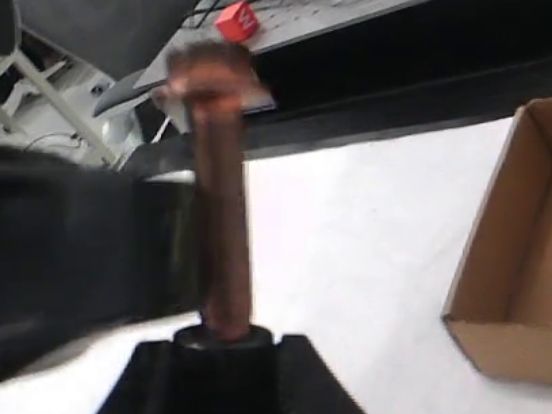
Query: Depth reading at point (x=111, y=111)?
Result: 1.220 m
Query: Depth ordering question: point (x=203, y=217) in front of point (x=551, y=194) relative to the camera? Write 1 for yes and 0 for no.
Result: 1
Query: Report the point-to-point distance between point (x=203, y=217) and point (x=267, y=407).
Result: 0.033 m
Query: Could you estimate how far point (x=267, y=407) is from the camera?
Result: 0.108 m
